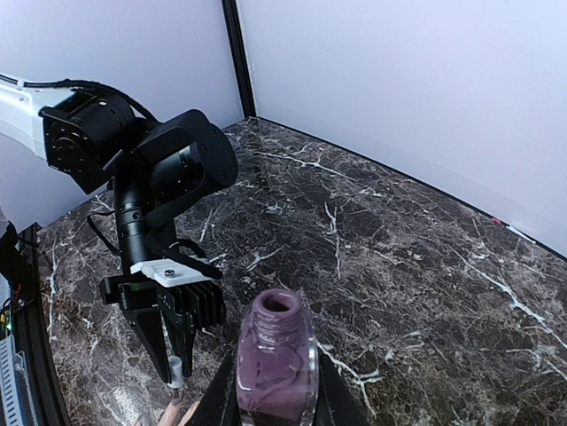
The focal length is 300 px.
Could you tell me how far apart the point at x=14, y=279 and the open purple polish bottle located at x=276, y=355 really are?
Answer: 646 mm.
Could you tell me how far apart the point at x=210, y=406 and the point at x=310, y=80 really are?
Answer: 732 mm.
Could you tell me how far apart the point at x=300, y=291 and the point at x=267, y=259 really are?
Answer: 79 mm.
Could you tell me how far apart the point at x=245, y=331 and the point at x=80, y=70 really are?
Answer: 779 mm.
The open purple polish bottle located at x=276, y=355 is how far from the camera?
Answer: 77 mm.
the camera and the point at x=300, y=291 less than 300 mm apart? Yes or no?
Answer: No.
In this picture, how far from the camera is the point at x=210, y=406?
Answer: 69 mm.
